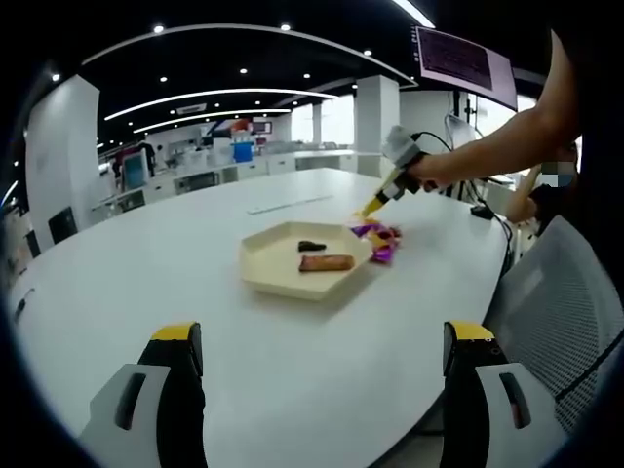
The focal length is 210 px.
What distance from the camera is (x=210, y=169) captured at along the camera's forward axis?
2066mm

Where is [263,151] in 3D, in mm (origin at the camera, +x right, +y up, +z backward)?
(-1209, 1810, -4021)

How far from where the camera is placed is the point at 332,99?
197.51 inches

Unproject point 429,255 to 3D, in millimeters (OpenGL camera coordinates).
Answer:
(210, -37, -358)

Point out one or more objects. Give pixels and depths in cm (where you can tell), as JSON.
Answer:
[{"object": "mesh chair", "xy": [561, 302]}, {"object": "cream hexagonal tray", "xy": [265, 255], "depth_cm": 35.6}, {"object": "brown bar", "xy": [326, 262], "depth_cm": 31.5}]

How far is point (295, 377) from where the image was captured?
16.3 cm

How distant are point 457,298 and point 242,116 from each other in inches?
295.94

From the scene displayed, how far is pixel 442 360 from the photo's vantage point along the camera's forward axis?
16.4cm

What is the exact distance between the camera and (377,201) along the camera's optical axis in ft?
1.43

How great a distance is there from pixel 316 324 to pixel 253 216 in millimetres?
407

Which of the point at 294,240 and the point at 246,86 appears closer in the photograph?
the point at 294,240

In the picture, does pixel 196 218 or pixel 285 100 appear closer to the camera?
pixel 196 218

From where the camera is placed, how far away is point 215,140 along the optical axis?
2.11 metres

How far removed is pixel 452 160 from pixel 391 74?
16.418 feet

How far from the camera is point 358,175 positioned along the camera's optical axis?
1112mm

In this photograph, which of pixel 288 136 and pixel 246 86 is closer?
pixel 246 86

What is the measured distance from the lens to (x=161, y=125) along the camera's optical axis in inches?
172.63

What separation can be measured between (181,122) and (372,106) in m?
5.88
